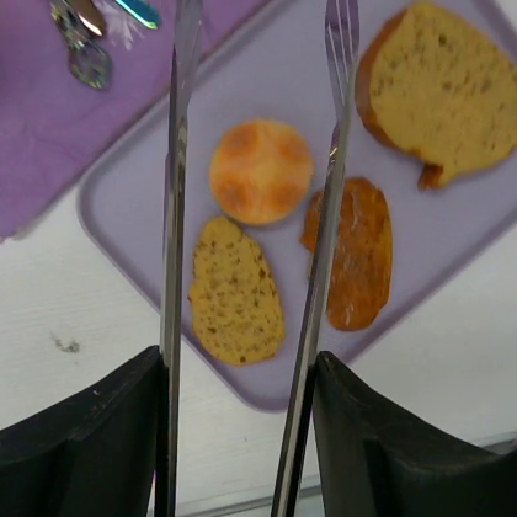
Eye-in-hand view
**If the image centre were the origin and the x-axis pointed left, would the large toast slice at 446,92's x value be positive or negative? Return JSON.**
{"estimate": "negative"}

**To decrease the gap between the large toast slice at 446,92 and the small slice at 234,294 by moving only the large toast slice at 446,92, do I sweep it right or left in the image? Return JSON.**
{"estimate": "left"}

